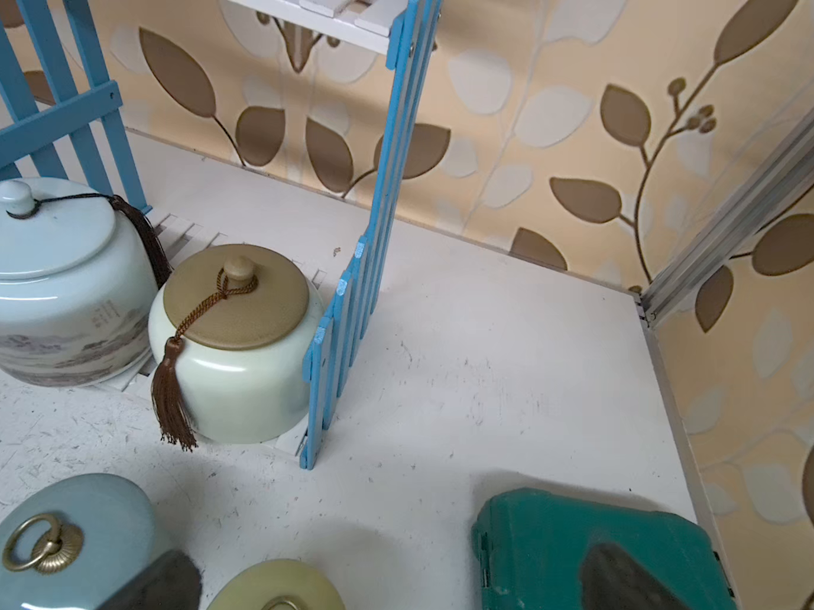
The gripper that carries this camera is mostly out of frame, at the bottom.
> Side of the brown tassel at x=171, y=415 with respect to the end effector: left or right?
left
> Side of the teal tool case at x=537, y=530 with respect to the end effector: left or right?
right
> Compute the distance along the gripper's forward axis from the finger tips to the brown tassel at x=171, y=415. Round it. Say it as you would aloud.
seventeen centimetres
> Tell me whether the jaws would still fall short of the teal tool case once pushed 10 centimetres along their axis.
yes
